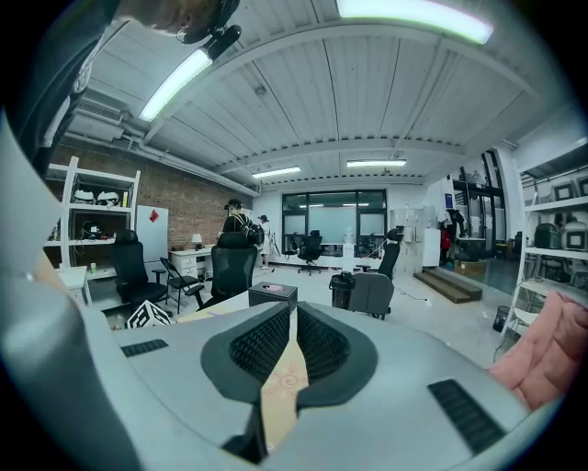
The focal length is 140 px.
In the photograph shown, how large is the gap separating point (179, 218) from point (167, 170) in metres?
1.095

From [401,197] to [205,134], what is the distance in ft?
17.646

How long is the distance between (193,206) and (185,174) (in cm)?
80.0

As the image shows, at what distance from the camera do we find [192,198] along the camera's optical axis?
9.617 ft

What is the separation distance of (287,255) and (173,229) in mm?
3469

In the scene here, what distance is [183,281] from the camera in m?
1.667

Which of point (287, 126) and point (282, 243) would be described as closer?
point (287, 126)

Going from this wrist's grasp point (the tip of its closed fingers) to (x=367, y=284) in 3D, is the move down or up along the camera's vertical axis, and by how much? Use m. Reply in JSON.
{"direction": "down", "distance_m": 0.378}

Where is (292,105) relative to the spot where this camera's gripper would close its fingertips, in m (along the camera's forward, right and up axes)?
(1.458, 0.015, 1.880)

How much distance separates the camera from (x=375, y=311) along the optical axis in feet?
3.483

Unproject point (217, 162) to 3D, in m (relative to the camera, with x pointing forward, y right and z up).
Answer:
(3.111, -1.924, 1.845)

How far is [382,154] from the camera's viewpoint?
2591 mm

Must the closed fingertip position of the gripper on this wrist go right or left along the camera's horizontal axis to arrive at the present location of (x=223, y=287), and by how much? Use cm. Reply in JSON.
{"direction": "left", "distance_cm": 72.4}

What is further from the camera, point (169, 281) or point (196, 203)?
point (196, 203)

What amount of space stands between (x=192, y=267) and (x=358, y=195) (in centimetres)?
504.4

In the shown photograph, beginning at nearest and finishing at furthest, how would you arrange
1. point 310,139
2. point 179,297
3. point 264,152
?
point 179,297 → point 310,139 → point 264,152

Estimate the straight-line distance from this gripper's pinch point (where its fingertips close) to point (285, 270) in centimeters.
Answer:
418.3

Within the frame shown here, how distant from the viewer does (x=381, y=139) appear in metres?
2.058

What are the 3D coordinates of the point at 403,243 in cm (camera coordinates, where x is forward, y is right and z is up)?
(325.7, 309.2, -25.7)

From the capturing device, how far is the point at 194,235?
273.0cm

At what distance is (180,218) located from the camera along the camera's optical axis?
8.742 ft

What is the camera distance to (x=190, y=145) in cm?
224.3

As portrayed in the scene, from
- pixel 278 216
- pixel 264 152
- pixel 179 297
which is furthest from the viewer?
pixel 278 216

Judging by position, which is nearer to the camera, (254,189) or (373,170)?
(373,170)

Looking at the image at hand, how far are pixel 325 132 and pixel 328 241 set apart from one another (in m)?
3.287

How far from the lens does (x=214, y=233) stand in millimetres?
3610

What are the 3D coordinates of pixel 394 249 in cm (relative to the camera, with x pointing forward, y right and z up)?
(161.1, 136.6, -20.9)
